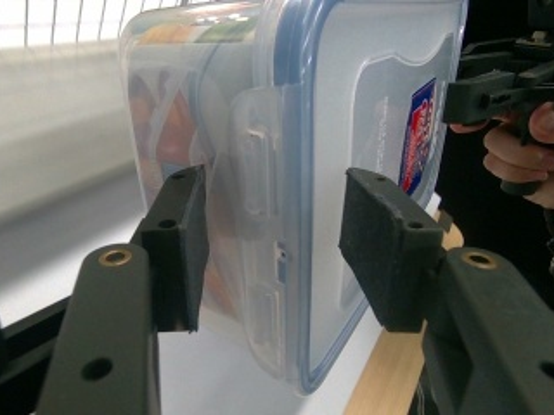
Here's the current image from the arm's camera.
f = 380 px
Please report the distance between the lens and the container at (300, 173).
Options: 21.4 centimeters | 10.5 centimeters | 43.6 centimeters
10.5 centimeters
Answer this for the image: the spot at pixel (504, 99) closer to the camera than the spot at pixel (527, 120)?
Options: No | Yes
Yes
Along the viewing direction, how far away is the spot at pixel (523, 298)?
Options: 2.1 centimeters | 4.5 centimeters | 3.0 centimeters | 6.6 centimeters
6.6 centimeters
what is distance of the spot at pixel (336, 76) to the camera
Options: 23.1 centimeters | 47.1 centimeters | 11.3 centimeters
11.3 centimeters
